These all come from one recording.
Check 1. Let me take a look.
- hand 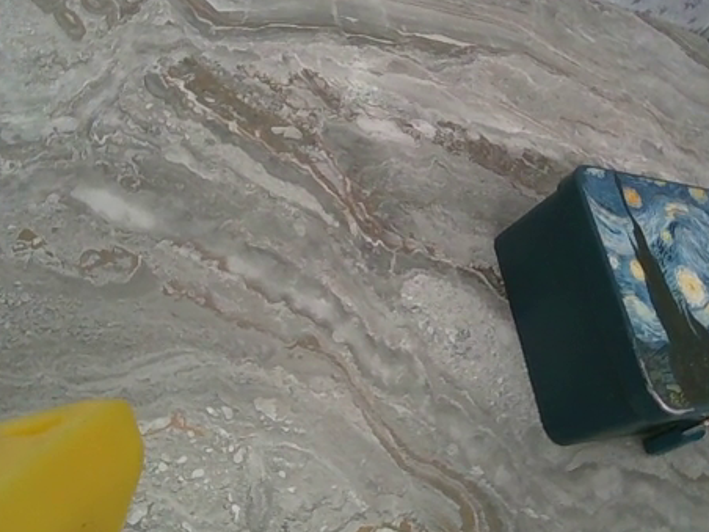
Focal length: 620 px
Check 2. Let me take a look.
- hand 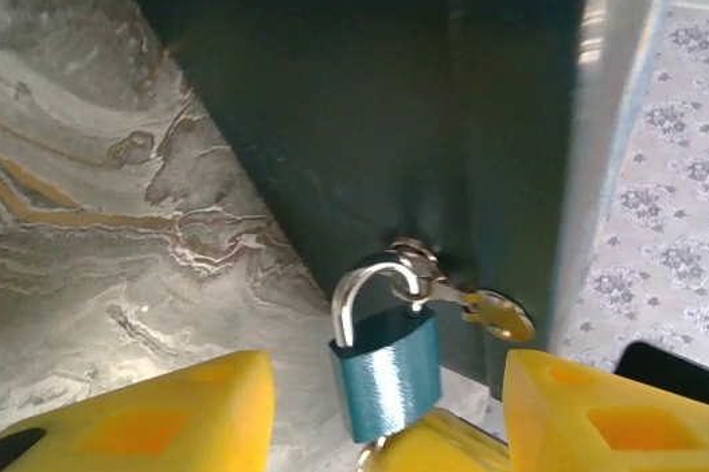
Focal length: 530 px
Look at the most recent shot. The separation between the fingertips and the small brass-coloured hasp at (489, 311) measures 31 mm.
